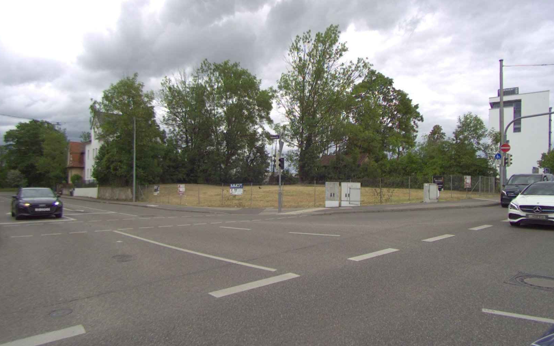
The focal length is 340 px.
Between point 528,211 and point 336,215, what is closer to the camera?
point 528,211

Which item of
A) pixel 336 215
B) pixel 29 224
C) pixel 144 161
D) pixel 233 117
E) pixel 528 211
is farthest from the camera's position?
pixel 233 117

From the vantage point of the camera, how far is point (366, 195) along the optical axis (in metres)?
23.8

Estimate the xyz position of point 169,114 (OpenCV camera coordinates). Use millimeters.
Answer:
(-14893, -7856, 46975)

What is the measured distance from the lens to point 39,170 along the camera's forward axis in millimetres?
67092

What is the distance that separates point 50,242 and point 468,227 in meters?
11.4

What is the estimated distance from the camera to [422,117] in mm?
56074

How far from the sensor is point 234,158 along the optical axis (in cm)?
4305

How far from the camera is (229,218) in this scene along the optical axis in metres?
14.5

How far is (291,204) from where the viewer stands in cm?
2100

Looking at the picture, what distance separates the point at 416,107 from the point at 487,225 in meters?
41.4

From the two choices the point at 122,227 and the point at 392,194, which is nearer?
the point at 122,227

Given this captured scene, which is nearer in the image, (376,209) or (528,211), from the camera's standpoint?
(528,211)

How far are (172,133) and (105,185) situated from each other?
425 inches

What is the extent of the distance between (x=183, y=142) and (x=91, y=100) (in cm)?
1292

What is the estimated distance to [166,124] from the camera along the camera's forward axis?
43864 millimetres

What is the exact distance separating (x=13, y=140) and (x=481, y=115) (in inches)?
3601

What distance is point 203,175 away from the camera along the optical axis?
141 feet

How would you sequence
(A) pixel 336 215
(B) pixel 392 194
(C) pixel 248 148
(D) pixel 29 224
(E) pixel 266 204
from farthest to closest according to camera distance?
(C) pixel 248 148 → (B) pixel 392 194 → (E) pixel 266 204 → (A) pixel 336 215 → (D) pixel 29 224

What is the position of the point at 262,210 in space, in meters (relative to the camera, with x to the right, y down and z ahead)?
(-0.85, 2.03, 19.17)

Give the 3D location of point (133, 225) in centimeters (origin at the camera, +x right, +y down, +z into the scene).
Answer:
(-494, 175, 1157)

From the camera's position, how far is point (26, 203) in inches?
597

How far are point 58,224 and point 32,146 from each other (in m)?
82.5
